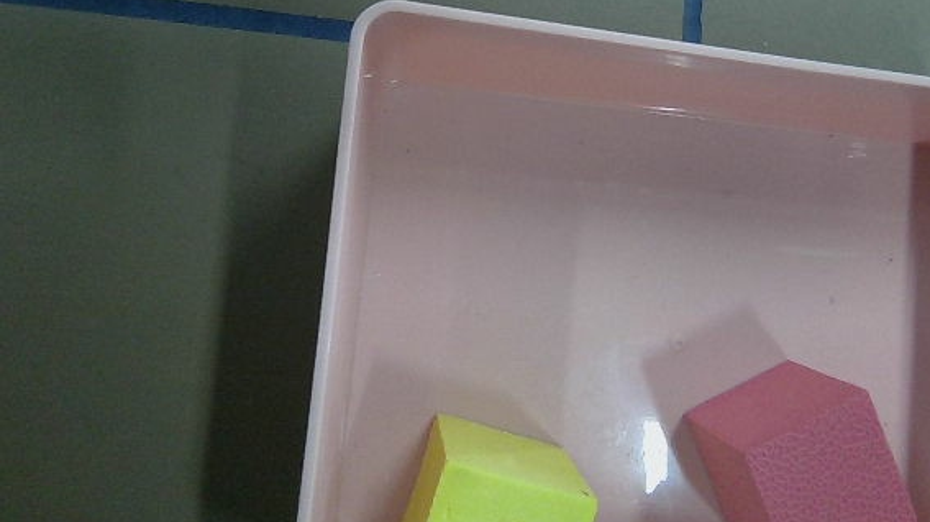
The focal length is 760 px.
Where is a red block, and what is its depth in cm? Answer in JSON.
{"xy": [796, 455], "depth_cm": 31.7}
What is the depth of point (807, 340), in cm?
38.6
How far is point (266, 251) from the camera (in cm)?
34.0
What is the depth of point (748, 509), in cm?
33.3
